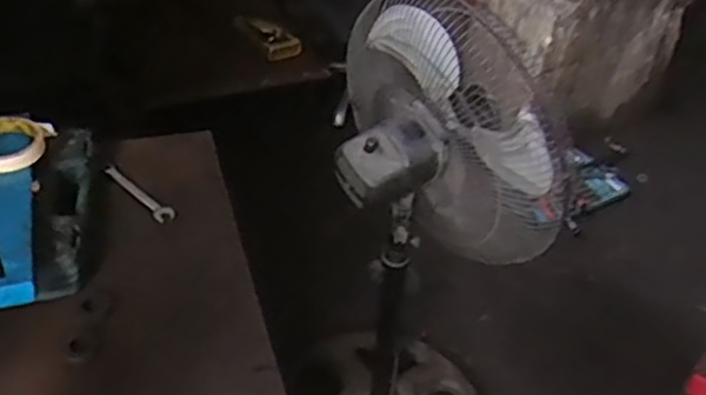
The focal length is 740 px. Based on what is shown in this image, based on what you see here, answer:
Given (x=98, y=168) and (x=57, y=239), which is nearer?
(x=57, y=239)

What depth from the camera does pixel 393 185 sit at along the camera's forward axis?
110.8 centimetres

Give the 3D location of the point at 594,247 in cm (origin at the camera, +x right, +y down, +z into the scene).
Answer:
(68.8, 14.2, 214.7)

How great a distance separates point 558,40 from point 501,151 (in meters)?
1.331

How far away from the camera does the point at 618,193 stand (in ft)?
8.180

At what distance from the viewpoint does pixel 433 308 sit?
2008mm

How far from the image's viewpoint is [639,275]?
2.103 m

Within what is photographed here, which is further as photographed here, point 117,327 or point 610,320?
point 610,320

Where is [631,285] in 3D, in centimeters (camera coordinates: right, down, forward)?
(76.9, 24.2, 209.1)

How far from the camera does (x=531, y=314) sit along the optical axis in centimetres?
206.3

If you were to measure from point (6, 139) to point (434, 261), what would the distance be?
4.316ft

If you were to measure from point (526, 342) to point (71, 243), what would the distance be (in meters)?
1.456

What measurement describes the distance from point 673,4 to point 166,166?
2.000 metres

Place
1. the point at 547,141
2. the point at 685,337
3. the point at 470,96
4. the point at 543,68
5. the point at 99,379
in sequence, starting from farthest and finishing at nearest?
1. the point at 543,68
2. the point at 685,337
3. the point at 470,96
4. the point at 547,141
5. the point at 99,379

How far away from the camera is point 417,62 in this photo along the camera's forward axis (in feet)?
4.047

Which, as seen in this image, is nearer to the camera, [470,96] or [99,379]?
[99,379]

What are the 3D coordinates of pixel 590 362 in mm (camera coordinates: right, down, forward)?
(626, 437, 1998)

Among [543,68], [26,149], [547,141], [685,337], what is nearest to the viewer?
[26,149]

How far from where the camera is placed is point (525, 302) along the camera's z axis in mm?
2076

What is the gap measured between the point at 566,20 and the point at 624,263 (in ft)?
2.376

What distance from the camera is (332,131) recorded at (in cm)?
259.8

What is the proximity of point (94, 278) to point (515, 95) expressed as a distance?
626 millimetres

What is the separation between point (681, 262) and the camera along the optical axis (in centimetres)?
209.4
